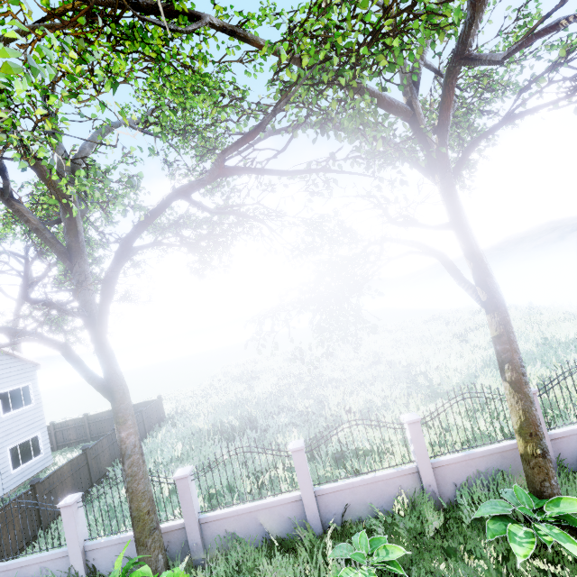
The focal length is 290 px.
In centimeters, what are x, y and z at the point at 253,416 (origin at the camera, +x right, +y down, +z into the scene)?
(-199, 730, 1652)

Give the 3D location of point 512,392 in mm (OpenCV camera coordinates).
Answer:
(5384, 2503, 6934)

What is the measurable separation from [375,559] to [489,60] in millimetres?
8957

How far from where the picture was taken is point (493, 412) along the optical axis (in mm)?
11234

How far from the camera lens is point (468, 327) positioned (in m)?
25.8

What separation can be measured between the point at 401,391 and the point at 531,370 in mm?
6332

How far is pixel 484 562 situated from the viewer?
20.3 feet

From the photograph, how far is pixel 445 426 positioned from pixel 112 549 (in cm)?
1188

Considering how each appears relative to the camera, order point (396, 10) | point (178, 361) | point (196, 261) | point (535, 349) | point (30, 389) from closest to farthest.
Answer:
point (396, 10) < point (196, 261) < point (535, 349) < point (30, 389) < point (178, 361)

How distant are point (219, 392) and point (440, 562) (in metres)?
22.2

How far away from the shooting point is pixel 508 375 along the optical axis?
22.9 feet

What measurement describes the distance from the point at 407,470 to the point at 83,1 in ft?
43.1

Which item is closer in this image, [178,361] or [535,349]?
[535,349]

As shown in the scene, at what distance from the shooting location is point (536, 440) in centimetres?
667

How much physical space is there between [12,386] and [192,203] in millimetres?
18912

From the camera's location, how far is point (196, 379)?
38406 millimetres

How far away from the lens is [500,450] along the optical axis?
7984 mm

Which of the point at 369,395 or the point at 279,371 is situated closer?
the point at 369,395

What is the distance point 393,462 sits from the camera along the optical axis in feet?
31.0

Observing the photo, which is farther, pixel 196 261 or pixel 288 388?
pixel 288 388

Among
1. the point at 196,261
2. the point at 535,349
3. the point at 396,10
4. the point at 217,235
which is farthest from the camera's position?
the point at 535,349

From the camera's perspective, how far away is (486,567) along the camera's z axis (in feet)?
20.0

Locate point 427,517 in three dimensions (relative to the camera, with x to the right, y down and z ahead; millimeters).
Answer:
(3357, 5530, 6953)
